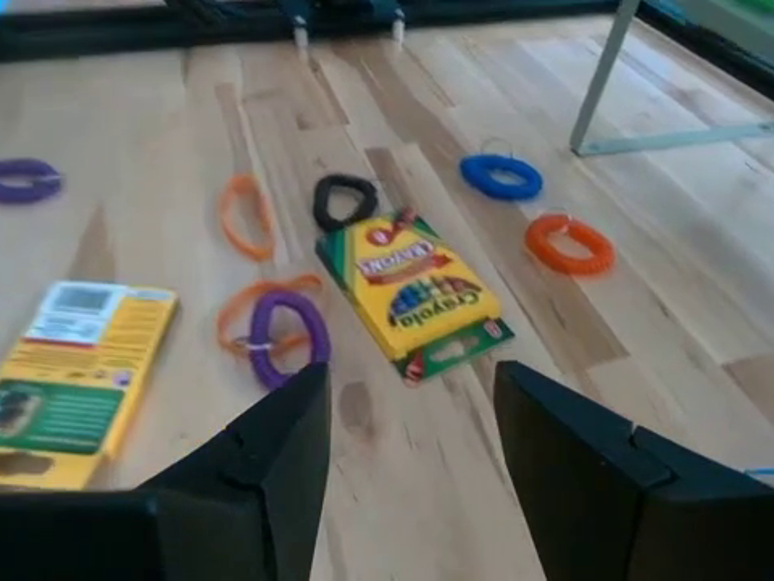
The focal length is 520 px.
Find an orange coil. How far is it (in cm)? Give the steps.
Position in the image: (553, 223)
Edges: (529, 225), (609, 268)
Apparent size = sqrt((609 - 529)**2 + (268 - 225)**2) = 91 px
Real size ~ 5.6 cm
Depth = focal length * real size / apparent size = 520 * 5.6 / 91 = 32.0 cm
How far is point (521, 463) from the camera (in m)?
0.091
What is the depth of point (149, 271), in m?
0.313
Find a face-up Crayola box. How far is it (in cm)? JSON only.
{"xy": [424, 304], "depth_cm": 29.1}
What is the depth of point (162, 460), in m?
0.234
